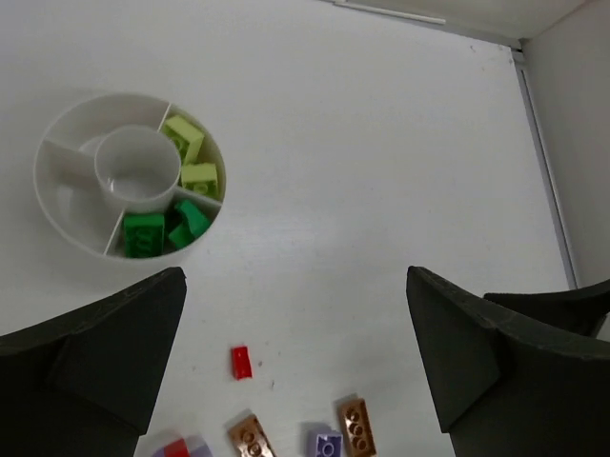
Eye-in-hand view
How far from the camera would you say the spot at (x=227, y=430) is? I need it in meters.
0.384 m.
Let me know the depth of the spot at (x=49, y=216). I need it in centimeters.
27.8 cm.
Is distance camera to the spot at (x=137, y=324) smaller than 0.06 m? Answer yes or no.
No.
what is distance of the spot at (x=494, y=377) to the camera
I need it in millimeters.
80 mm.
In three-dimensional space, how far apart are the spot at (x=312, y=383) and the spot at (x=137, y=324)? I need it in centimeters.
35.6 cm.
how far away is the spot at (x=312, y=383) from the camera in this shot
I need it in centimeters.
43.0 cm.
